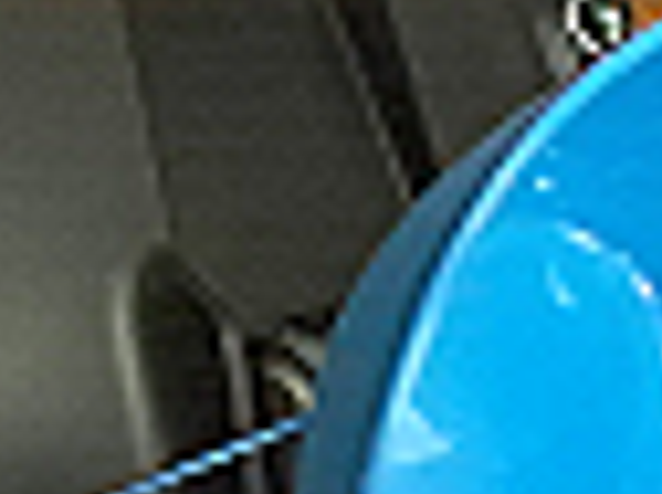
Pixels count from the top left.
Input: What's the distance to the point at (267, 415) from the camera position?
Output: Approximately 0.440m.
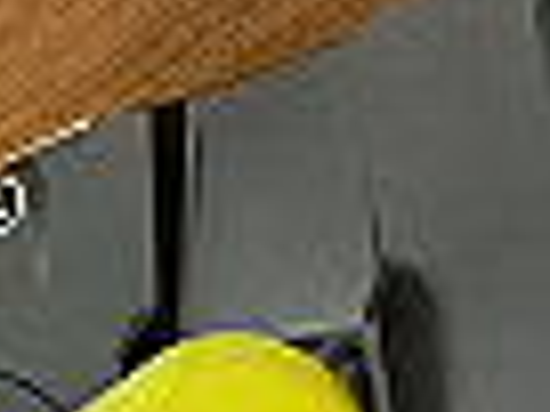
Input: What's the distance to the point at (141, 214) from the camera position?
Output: Approximately 0.618m.
